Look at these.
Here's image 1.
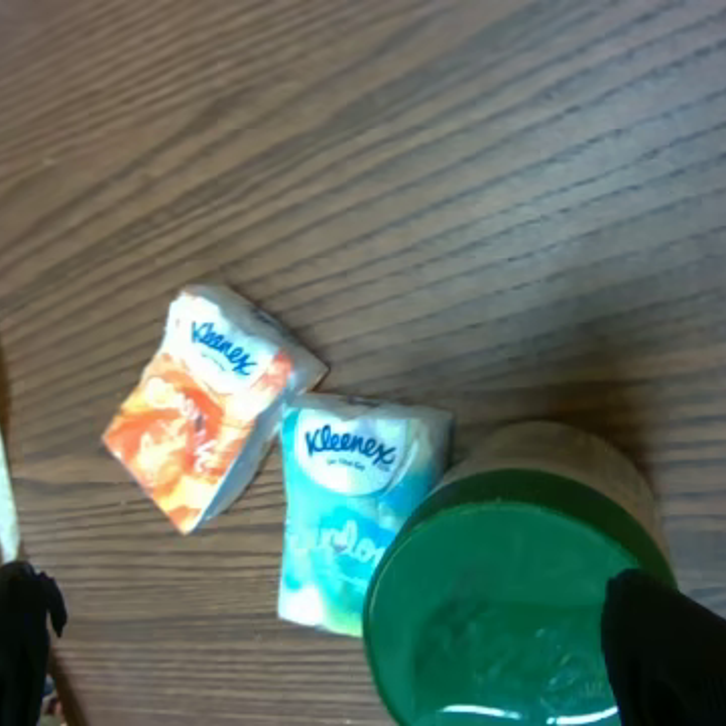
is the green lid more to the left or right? right
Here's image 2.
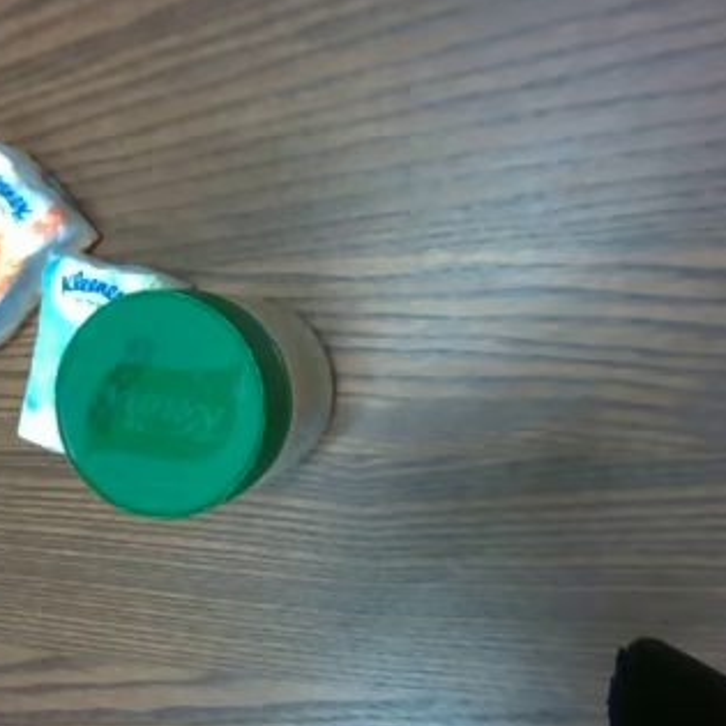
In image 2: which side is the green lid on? left
